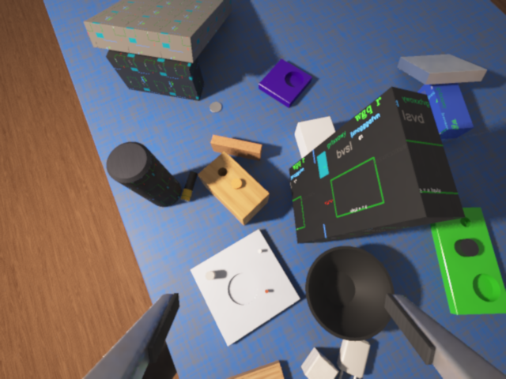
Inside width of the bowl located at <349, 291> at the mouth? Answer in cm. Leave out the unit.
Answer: 11
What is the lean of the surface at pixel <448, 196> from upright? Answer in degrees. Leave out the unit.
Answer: 70
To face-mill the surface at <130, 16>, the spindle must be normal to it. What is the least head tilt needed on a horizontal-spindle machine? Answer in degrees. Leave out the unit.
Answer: 68
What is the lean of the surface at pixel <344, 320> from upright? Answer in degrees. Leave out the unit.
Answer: 40
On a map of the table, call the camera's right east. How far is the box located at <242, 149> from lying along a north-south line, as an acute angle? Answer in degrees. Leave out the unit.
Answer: 75
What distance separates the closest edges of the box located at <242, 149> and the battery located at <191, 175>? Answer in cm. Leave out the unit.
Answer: 5
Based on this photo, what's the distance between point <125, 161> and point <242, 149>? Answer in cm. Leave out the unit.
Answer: 18
